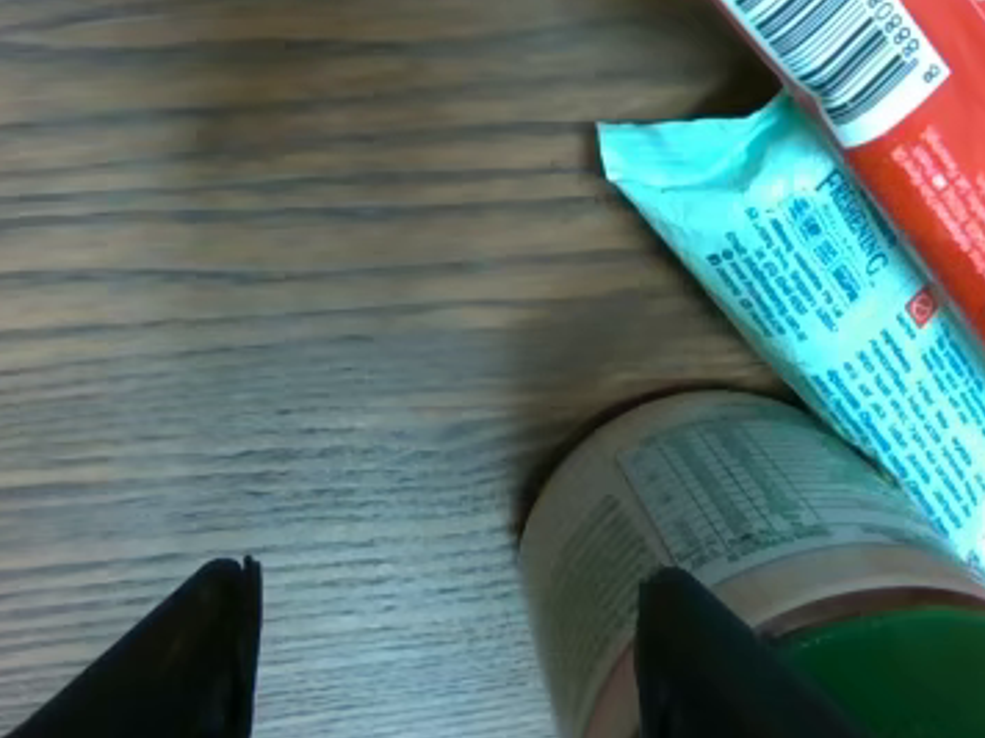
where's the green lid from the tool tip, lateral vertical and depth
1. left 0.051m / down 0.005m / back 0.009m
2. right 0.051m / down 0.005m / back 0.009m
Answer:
2. right 0.051m / down 0.005m / back 0.009m
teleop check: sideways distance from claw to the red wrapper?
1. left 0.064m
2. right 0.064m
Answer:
2. right 0.064m
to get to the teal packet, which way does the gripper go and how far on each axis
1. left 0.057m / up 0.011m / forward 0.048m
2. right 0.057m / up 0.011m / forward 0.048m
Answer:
2. right 0.057m / up 0.011m / forward 0.048m
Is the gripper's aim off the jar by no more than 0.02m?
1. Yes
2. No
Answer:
2. No
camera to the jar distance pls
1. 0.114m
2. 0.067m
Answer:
1. 0.114m
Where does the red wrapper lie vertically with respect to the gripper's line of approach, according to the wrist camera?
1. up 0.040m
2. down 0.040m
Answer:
1. up 0.040m
